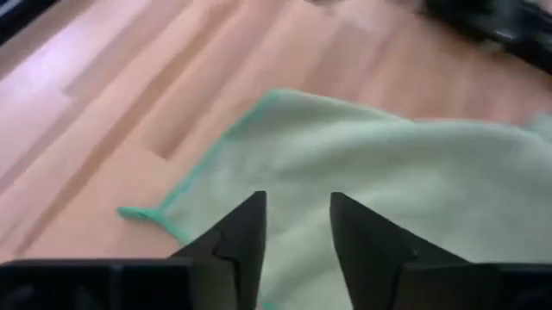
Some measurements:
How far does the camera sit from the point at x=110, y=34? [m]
Its depth is about 0.255 meters.
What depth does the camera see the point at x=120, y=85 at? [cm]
Approximately 24.1 centimeters.
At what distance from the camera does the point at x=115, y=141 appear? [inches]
About 8.8 inches from the camera.
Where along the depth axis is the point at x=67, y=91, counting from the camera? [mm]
The point at x=67, y=91 sits about 231 millimeters away.
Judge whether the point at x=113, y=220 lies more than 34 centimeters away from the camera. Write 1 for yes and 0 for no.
0
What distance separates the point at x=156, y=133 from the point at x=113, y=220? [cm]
Just about 7.6 centimeters.
